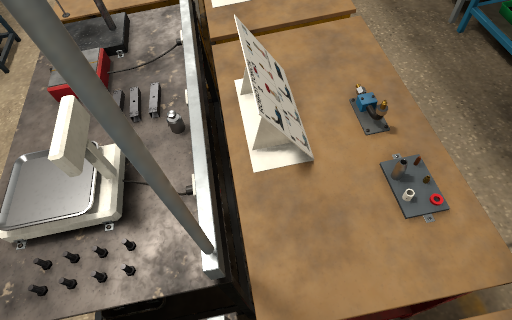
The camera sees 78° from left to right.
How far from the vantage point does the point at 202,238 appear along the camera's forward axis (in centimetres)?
67.9

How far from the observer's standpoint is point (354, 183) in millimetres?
926

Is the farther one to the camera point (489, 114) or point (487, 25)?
point (487, 25)

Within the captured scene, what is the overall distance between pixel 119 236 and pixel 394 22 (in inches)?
105.76

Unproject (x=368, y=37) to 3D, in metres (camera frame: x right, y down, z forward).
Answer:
(0.450, -0.490, 1.268)

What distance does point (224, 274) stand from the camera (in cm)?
80.4

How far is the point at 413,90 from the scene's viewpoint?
7.270 ft

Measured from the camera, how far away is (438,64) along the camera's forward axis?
7.632 feet

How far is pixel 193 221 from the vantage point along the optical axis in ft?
2.004

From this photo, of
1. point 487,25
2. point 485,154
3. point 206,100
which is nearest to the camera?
point 206,100

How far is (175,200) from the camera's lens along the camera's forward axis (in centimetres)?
52.2

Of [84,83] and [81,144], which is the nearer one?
[84,83]

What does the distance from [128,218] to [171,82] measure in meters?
0.566

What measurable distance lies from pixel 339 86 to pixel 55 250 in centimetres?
104.6

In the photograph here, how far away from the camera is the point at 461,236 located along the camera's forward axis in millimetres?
815

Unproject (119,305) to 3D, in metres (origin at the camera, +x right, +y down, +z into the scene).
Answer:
(-0.348, 0.371, 0.808)

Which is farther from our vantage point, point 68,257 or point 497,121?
point 497,121

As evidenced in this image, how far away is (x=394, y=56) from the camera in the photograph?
7.930 ft

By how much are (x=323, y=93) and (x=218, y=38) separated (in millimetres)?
556

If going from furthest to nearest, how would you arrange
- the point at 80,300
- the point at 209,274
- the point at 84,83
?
the point at 80,300, the point at 209,274, the point at 84,83

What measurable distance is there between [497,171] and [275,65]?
1549 millimetres

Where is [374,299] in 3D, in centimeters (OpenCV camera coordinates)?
(28.3, 33.3, 75.6)

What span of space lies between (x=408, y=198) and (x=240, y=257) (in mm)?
870
